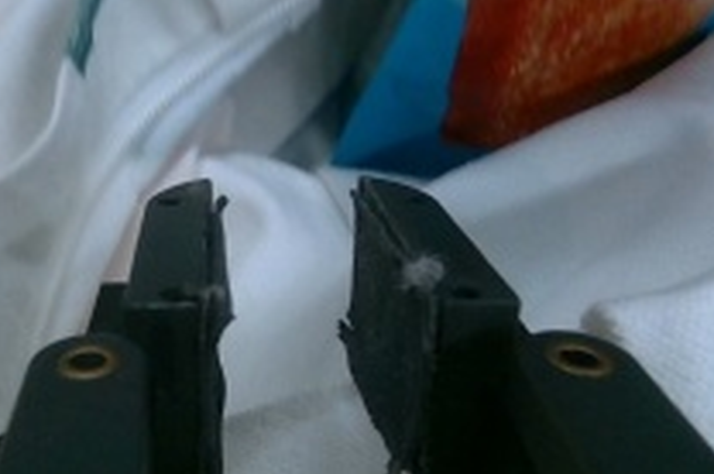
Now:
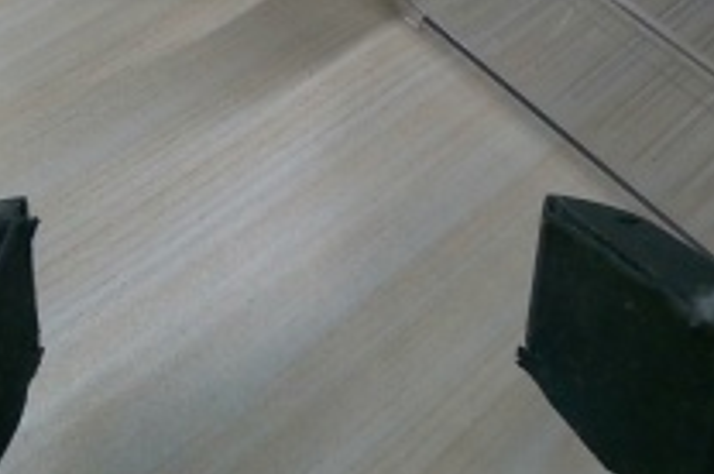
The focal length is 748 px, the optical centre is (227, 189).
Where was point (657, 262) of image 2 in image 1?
on the gripper
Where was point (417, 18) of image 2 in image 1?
out of view
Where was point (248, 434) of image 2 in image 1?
out of view
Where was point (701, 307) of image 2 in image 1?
on the gripper
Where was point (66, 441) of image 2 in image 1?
out of view
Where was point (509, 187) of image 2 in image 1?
out of view
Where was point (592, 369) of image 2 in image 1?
on the gripper
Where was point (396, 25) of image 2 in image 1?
out of view
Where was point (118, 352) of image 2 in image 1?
out of view
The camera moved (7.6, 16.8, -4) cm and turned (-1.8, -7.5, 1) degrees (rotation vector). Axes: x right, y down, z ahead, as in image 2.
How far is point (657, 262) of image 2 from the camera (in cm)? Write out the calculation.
In image 1: it moves with the camera, so can't triangulate
Estimated depth ~ 7.4 cm
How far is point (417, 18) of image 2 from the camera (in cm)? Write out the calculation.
In image 1: out of view, so can't triangulate
Estimated depth ~ 17.9 cm
